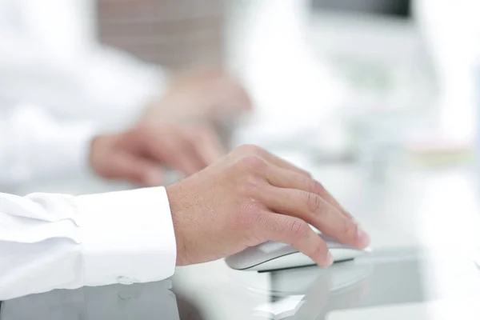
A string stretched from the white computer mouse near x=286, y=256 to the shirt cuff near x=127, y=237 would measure 12.2 cm.
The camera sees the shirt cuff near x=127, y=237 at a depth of 70.1 cm.
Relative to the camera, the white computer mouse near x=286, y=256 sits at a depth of 71.8 cm.
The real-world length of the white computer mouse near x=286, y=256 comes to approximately 11.0 cm.
